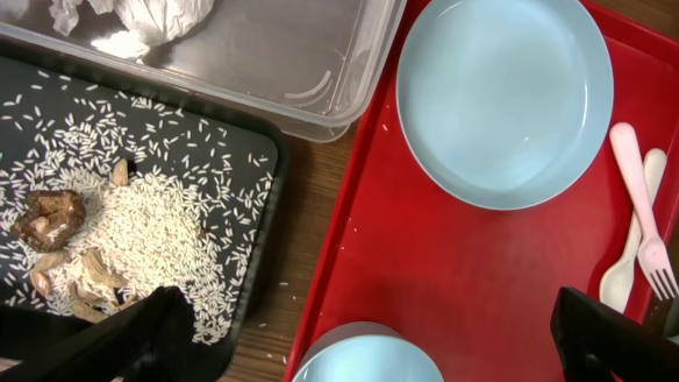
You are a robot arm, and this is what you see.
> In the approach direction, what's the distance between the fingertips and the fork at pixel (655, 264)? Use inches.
~7.6 inches
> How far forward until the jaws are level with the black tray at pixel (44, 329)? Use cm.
~11.2 centimeters
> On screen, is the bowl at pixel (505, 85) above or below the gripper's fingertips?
Above
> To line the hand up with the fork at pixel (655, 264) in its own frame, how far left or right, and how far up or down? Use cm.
25.1 centimeters right, then 14.7 centimeters down
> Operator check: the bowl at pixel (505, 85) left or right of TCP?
Right
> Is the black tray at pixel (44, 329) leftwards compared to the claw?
Yep
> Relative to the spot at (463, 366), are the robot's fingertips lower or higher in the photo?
Higher
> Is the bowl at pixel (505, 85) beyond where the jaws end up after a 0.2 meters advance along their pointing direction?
Yep
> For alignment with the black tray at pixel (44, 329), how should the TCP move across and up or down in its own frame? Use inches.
8.9 inches left, then 5.4 inches down
